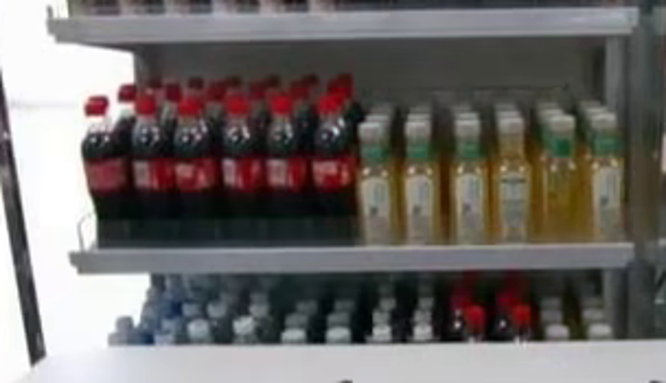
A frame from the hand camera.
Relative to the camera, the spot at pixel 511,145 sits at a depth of 110 centimetres.
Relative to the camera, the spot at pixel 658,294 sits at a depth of 101 centimetres.
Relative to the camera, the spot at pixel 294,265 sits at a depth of 116 centimetres.
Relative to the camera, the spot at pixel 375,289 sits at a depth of 140 centimetres.
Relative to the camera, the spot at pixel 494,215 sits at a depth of 113 centimetres.
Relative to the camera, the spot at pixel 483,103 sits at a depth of 129 centimetres.
